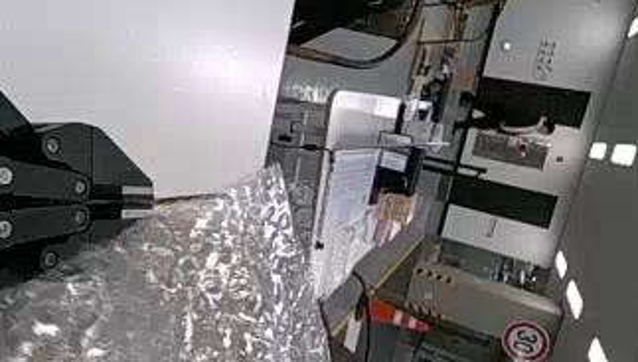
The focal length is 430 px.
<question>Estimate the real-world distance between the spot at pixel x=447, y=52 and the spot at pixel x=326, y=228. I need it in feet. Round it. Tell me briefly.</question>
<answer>Around 15 feet, point to point.</answer>
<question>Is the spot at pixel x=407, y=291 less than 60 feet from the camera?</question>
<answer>Yes.</answer>
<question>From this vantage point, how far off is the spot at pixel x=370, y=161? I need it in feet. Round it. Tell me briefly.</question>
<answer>Its depth is about 4 feet.</answer>
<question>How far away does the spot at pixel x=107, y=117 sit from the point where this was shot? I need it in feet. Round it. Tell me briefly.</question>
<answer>About 1 foot from the camera.</answer>
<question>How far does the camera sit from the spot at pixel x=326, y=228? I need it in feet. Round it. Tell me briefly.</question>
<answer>4 feet or so.</answer>
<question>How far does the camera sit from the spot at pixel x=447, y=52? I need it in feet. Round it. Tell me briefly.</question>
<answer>Looks like 17 feet.</answer>
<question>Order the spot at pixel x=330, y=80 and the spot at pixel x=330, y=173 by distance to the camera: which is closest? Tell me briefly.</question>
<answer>The closer one is the spot at pixel x=330, y=173.</answer>
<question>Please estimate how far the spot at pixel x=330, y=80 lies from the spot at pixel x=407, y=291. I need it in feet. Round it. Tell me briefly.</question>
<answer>Roughly 20 feet.</answer>
